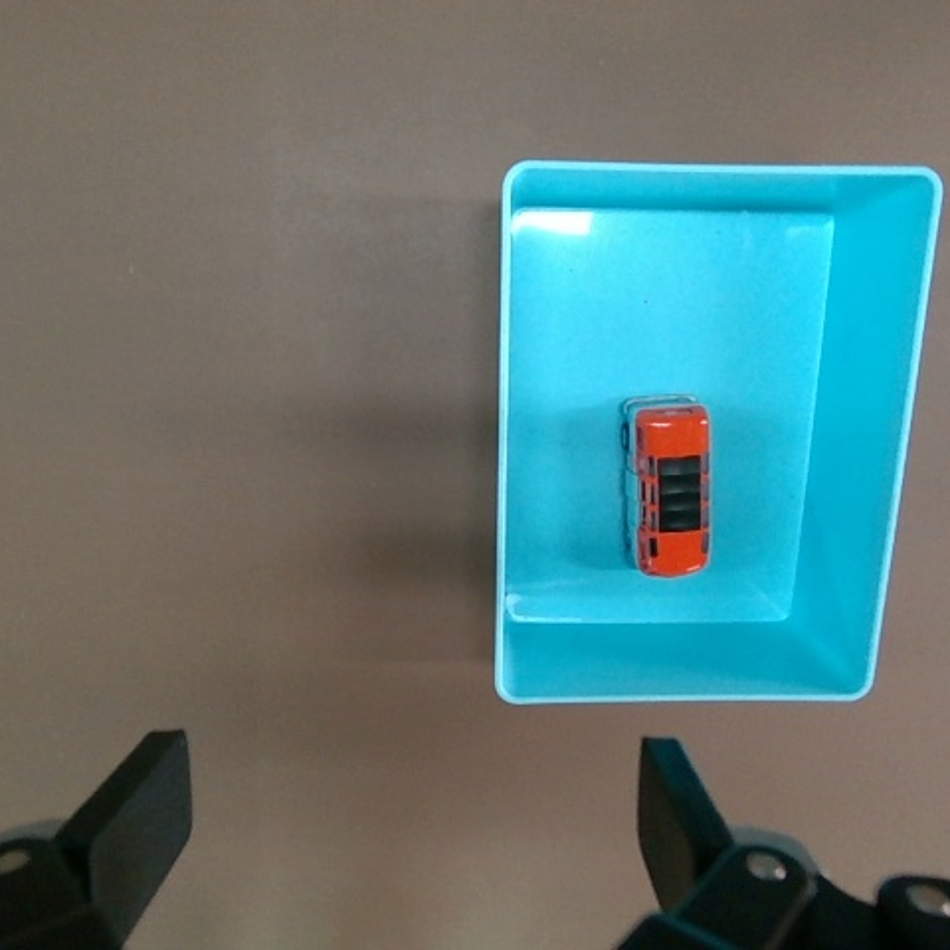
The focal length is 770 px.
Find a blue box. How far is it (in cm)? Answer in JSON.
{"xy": [759, 291], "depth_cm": 52.3}
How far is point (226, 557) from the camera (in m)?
0.56
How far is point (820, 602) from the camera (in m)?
0.53
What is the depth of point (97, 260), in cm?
51.0
